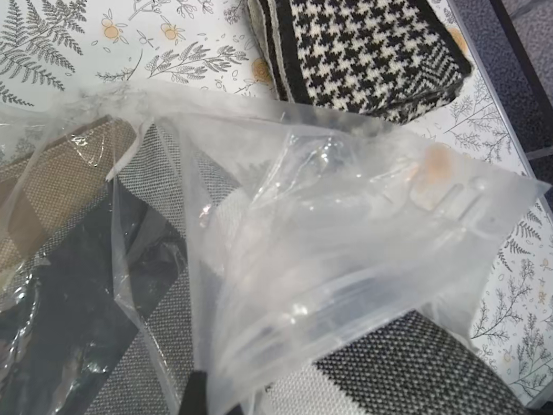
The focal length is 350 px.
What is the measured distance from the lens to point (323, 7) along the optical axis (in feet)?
1.195

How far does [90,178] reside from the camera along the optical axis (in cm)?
24.9

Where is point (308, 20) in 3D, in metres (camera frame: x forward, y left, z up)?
(0.351, -0.029, 0.172)

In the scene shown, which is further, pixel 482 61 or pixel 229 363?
pixel 482 61

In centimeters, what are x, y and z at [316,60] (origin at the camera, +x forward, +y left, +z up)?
(35.6, -3.6, 13.5)

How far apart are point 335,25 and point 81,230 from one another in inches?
12.06

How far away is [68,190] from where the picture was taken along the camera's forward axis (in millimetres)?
239

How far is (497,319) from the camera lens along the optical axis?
0.474 metres

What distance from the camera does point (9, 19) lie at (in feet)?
0.850

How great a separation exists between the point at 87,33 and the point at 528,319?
0.573 meters

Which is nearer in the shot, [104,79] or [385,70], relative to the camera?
[104,79]

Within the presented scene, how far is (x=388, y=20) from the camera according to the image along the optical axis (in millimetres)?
405

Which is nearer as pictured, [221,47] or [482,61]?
[221,47]

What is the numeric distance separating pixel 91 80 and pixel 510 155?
530 mm

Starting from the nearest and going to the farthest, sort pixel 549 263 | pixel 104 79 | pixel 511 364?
pixel 104 79 → pixel 511 364 → pixel 549 263

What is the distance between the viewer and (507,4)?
1.865ft

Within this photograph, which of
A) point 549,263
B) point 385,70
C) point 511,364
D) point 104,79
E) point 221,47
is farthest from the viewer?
point 549,263

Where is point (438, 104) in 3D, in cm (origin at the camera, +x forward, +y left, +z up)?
(44.1, -17.6, 11.0)

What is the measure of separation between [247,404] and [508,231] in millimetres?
502

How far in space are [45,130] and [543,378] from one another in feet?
1.936

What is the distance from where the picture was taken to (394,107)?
0.397 metres

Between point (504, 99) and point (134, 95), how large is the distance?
56.3 centimetres

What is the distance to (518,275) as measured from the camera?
1.652ft
